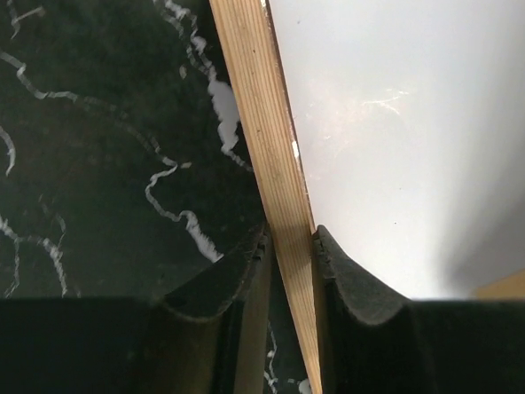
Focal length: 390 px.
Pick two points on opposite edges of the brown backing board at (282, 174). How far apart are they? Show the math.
Actual size ≈ 1.7 cm
Opposite edges: (257, 181), (301, 170)
Size in the image = √((301 - 257)² + (181 - 170)²) = 45 px
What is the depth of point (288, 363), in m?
0.203
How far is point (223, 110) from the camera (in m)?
0.149
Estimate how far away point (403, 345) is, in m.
0.038
